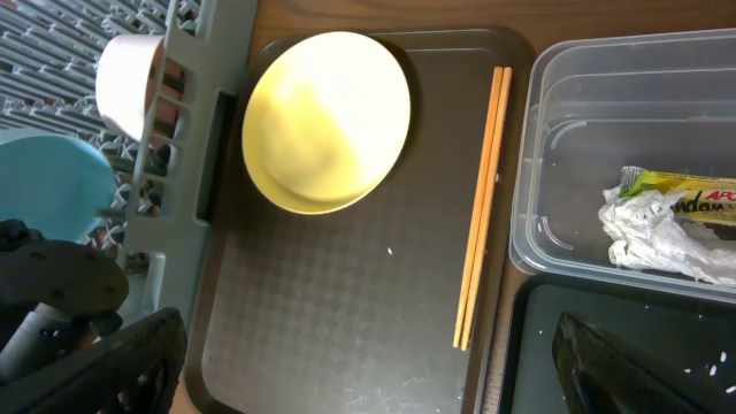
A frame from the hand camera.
Q: the yellow plate at column 328, row 120 how wide
I need it in inches.
A: It's about 7.3 in across.
Q: checking depth order, the chopsticks at column 482, row 207 or the yellow plate at column 328, row 120 nearer the camera?
A: Closer: the chopsticks
Q: Which is farther from the spot the photo was taken from, the wrapper at column 667, row 224 or the brown tray at column 346, row 311?
A: The brown tray, it's more distant.
